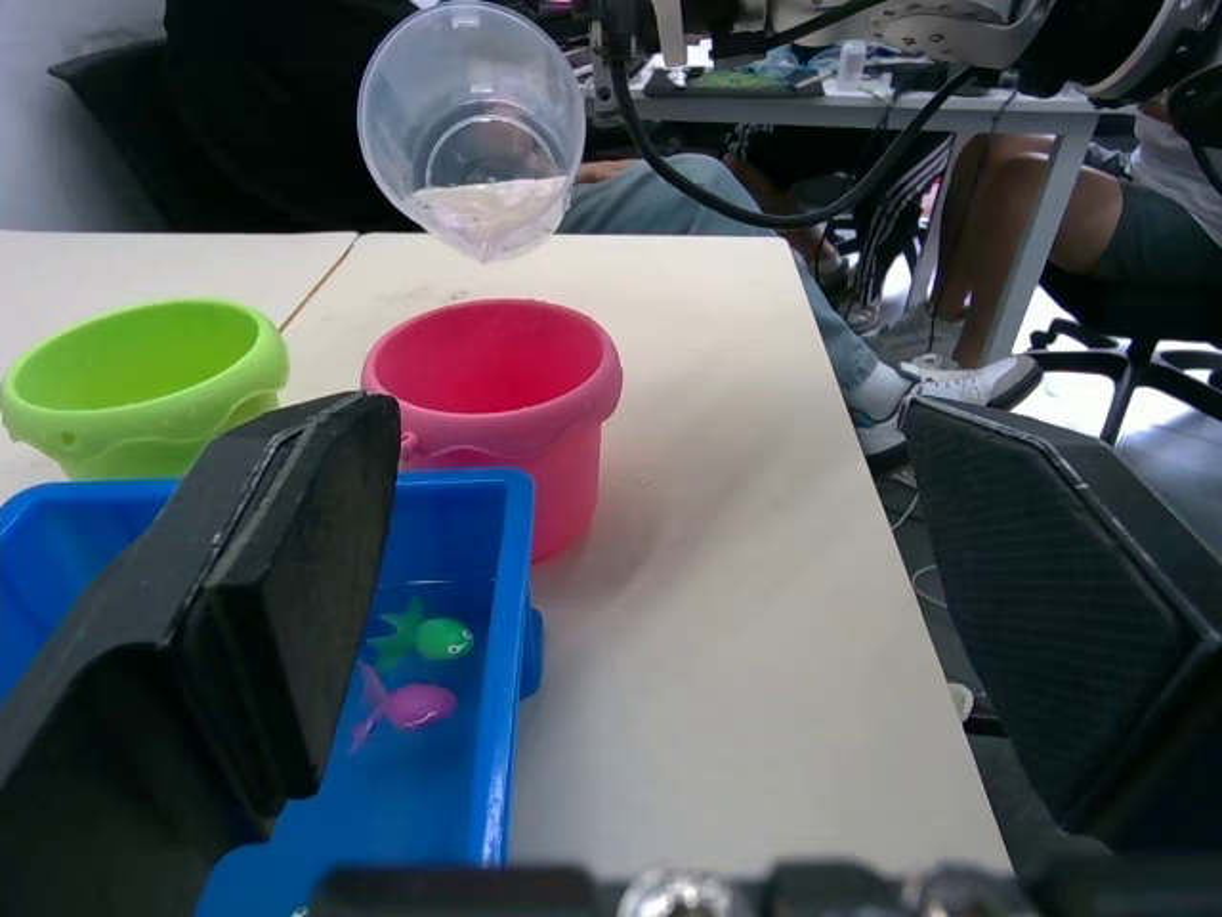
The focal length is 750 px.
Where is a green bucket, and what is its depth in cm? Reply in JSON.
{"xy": [96, 421], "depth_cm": 28.2}
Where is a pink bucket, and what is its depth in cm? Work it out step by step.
Location: (510, 383)
Edges: (400, 325), (598, 465)
Apparent span = sqrt((598 - 400)**2 + (465 - 325)**2) = 242 px
Real span ~ 10.6 cm
Distance = focal length * real span / apparent span = 750 * 10.6 / 242 = 32.9 cm
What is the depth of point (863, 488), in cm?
36.8
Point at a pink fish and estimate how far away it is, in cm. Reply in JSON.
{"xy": [413, 705], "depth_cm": 25.2}
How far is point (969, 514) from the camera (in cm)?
8.3
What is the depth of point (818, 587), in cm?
31.9
